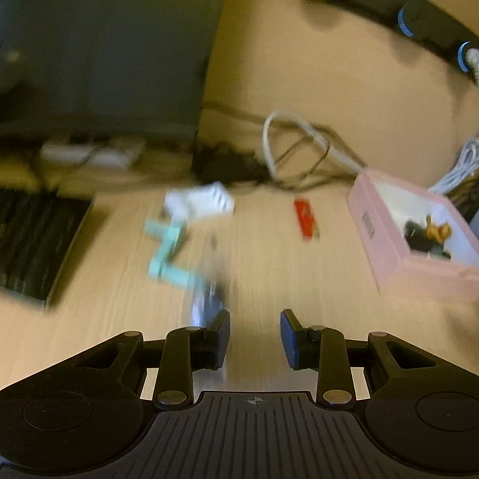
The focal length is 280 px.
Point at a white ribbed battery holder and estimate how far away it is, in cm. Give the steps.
Pixel: (199, 203)
Opposite edges: (163, 208), (232, 197)
Apparent size = √((232 - 163)² + (208 - 197)²) = 70 px
Physical size ≈ 9.0 cm
Depth = focal length · physical size / apparent size = 280 · 9.0 / 70 = 36.0 cm
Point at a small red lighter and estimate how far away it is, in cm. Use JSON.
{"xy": [306, 223], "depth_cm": 36.7}
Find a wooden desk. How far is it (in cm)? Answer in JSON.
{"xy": [328, 285], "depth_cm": 30.8}
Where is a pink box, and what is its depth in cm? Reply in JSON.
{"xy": [377, 240], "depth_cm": 34.1}
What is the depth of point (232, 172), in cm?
39.6
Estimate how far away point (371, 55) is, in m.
0.334
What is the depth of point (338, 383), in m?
0.066
